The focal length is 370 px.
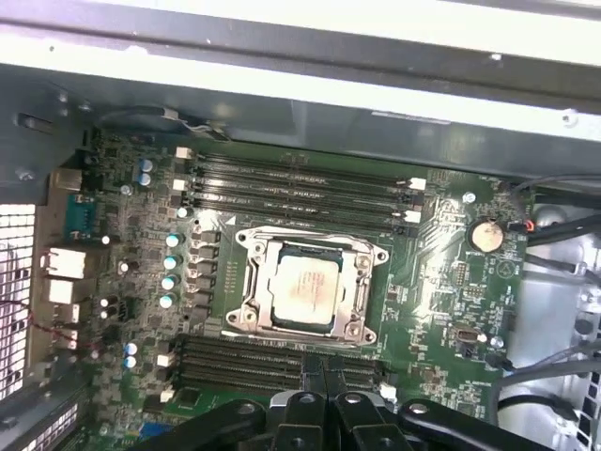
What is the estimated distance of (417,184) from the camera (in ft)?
0.750

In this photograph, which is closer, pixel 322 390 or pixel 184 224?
pixel 322 390

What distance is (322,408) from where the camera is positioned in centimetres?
10.6

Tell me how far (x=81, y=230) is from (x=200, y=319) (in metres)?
0.100

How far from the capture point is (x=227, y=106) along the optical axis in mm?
184

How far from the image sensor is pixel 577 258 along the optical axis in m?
0.263

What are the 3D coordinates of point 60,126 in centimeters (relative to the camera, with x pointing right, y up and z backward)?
(-11.9, 5.2, -18.5)

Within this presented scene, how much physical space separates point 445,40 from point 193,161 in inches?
7.14

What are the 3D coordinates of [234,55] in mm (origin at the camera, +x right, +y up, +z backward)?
(-17, 46, -98)

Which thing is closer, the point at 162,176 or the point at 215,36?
the point at 215,36

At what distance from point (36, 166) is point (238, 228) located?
4.59 inches

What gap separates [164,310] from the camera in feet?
0.840

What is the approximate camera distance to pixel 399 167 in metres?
0.244

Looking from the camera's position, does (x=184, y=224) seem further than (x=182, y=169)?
Yes

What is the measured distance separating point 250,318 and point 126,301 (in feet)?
0.285

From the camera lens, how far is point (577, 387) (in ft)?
0.872

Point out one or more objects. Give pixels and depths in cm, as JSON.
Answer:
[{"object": "cpu cover", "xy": [357, 292], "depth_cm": 24.7}]

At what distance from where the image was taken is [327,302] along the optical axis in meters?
0.245
